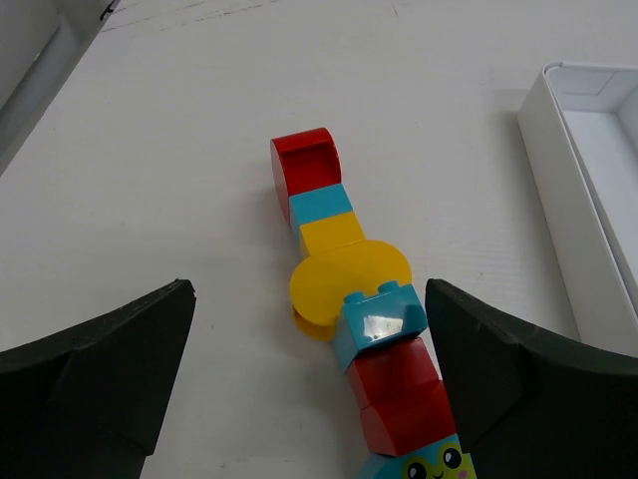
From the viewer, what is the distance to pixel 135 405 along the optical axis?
106mm

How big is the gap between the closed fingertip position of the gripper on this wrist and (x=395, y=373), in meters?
0.052

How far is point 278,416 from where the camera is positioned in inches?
7.70

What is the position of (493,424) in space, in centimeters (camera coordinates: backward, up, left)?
(-9.2, -4.3, -4.1)

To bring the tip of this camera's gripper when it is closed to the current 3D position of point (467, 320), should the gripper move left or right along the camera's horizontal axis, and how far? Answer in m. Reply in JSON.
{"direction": "right", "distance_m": 0.046}

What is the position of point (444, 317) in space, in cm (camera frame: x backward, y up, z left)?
(-12.8, -2.4, -4.0)

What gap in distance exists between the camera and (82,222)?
10.08 inches

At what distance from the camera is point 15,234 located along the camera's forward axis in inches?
9.87

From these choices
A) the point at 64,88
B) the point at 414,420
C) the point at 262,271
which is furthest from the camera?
the point at 64,88

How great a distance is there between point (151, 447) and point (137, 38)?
38.2cm

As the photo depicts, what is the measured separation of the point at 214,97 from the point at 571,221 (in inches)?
10.94

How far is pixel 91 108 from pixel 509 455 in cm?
36.1

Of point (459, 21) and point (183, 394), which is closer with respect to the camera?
point (183, 394)

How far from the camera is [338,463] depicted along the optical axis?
7.28 inches

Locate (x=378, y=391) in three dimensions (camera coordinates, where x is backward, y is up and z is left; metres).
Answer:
(-0.157, -0.059, -0.023)

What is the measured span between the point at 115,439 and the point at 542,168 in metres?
0.285

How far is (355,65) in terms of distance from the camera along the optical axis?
35.0cm

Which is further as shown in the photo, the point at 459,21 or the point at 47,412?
the point at 459,21

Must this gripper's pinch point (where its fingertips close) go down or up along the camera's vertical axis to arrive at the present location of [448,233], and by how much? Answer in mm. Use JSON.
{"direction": "up", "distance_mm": 24}

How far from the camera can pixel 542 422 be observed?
2.79 inches

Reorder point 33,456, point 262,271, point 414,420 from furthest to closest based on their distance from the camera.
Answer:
point 262,271 → point 414,420 → point 33,456

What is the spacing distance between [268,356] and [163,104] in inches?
9.03

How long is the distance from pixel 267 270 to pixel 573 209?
187 mm

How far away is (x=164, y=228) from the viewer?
25.4cm

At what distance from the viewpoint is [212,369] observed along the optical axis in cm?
20.7

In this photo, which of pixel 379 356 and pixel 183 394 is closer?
pixel 379 356

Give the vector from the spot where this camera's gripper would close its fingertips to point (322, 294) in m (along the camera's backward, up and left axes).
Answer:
(-0.039, -0.008, -0.006)
